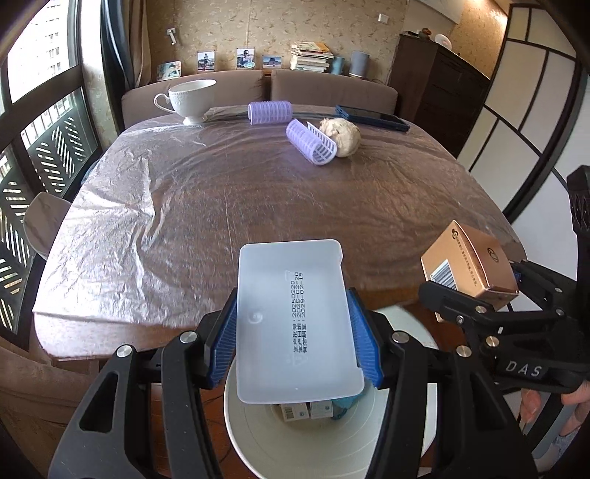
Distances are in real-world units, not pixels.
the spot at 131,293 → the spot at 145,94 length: 148 cm.
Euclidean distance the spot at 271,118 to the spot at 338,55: 162 cm.
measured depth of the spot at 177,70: 106 cm.
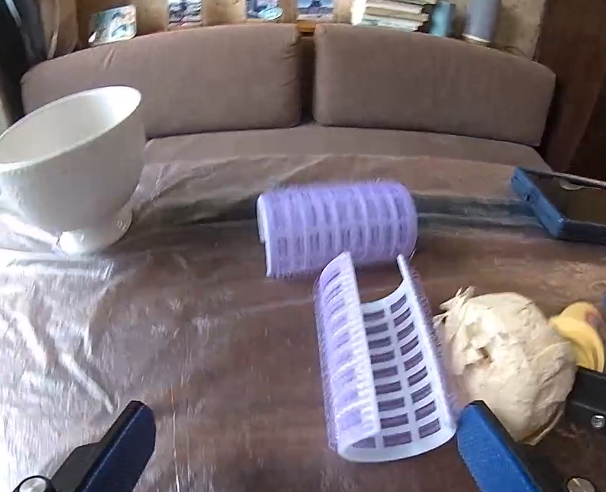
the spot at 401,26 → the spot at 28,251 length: 143 cm.
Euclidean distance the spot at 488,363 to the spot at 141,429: 11 cm.
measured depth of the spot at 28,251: 19 cm.
